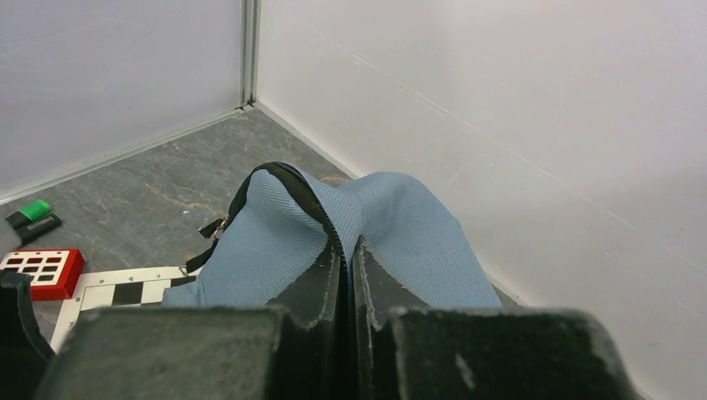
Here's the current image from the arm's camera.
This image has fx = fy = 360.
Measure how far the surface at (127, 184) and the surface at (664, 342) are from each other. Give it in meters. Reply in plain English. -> Looks like 0.942 meters.
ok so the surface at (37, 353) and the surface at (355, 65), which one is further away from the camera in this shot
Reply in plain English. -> Farther: the surface at (355, 65)
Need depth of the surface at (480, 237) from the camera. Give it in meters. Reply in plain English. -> Maybe 0.693 meters.
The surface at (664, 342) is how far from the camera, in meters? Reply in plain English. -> Around 0.563 meters.
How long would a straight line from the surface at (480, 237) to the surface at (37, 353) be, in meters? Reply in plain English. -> Around 0.647 meters.
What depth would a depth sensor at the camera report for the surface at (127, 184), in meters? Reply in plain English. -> I'd say 0.654 meters.
